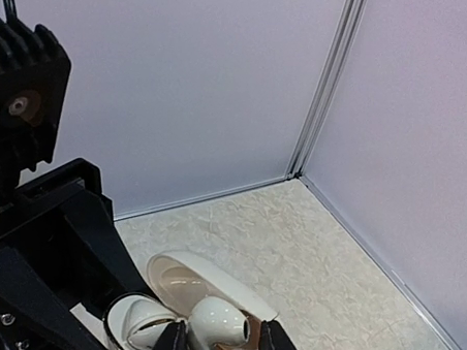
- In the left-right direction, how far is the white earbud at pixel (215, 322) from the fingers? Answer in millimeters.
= 2 left
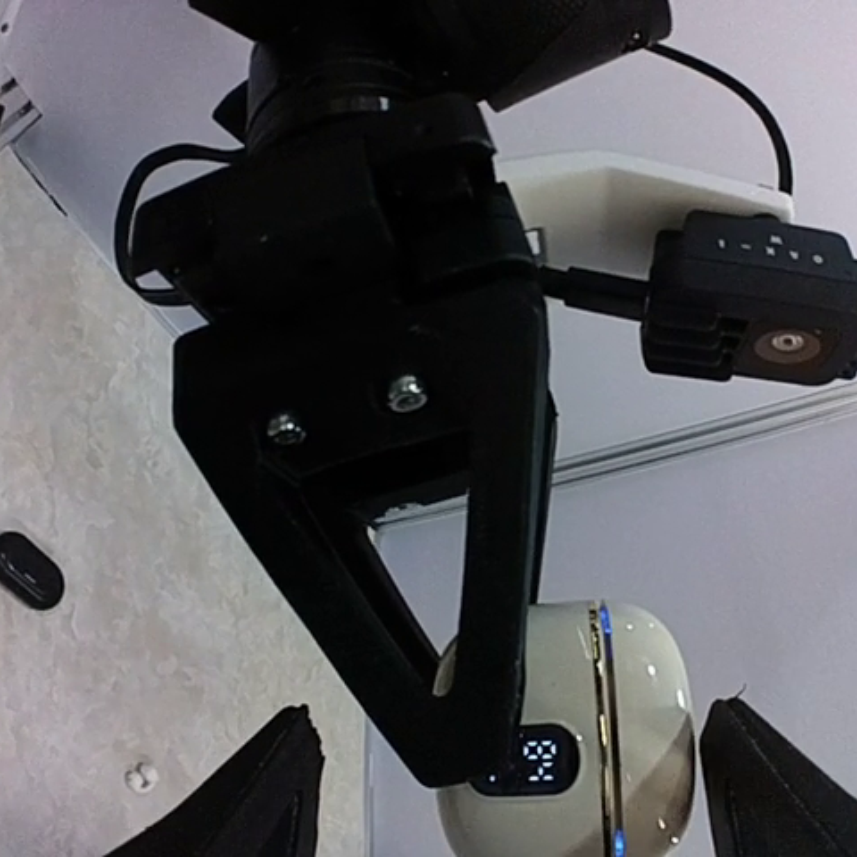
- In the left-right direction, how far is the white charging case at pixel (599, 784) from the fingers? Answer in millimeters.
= 14 right
